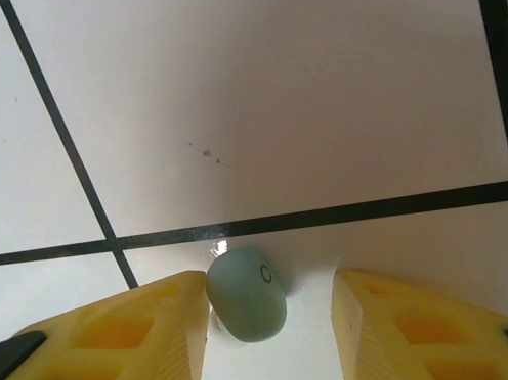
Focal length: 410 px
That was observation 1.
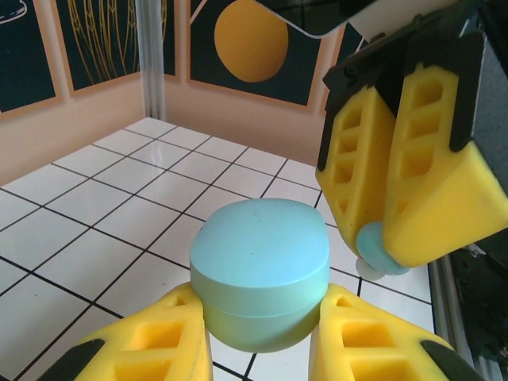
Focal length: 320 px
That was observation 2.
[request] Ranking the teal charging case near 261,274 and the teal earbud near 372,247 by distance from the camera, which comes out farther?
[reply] It would be the teal earbud.
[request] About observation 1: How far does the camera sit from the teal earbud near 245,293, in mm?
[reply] It's about 85mm away.
